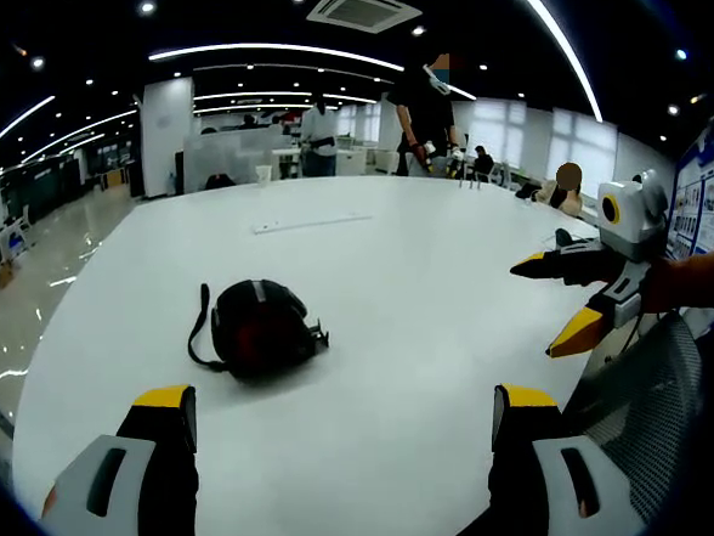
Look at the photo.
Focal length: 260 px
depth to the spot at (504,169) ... 11.6 ft
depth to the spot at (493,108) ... 14.9 ft
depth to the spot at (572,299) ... 1.2 ft
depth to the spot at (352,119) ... 18.1 ft
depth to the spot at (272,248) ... 1.5 ft
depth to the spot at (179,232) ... 1.7 ft
